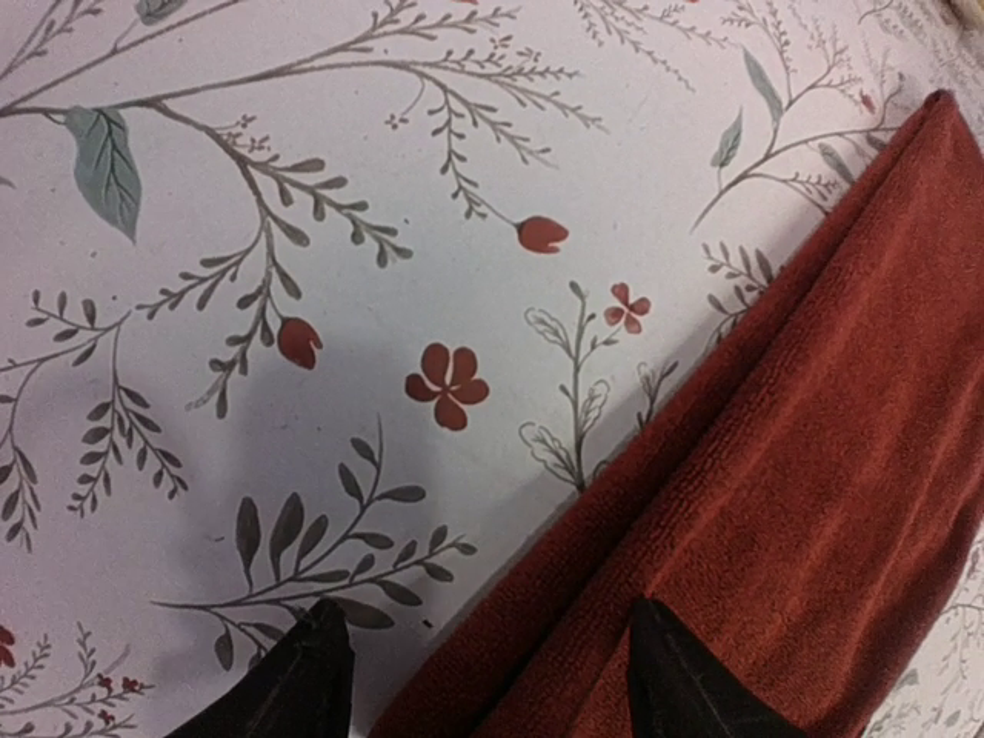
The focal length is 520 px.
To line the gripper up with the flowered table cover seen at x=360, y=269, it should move 2.6 cm to the left and 6.0 cm up.
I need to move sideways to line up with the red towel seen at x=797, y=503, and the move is 8.1 cm to the right.
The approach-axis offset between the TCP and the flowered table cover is 3.8 cm.
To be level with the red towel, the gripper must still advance 2.8 cm.
